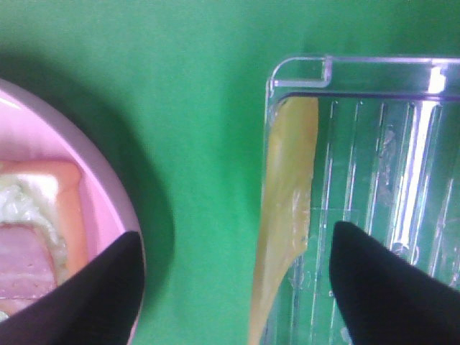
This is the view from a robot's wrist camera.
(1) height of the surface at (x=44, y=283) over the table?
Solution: Relative to the table, the height of the surface at (x=44, y=283) is 0.033 m.
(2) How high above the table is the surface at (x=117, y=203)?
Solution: The surface at (x=117, y=203) is 0.033 m above the table.
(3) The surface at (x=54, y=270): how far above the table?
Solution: Relative to the table, the height of the surface at (x=54, y=270) is 0.031 m.
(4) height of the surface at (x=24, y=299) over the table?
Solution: The surface at (x=24, y=299) is 0.036 m above the table.
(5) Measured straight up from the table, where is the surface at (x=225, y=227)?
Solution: Measured up from the table, the surface at (x=225, y=227) is at 0.000 m.
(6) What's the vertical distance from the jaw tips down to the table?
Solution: The tool tip's height over the table is 0.077 m.
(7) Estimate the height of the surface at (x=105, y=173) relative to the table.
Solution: Relative to the table, the height of the surface at (x=105, y=173) is 0.028 m.
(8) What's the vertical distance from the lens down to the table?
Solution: The camera is 0.180 m above the table.
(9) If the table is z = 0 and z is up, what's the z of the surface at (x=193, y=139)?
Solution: The surface at (x=193, y=139) is 0.000 m above the table.
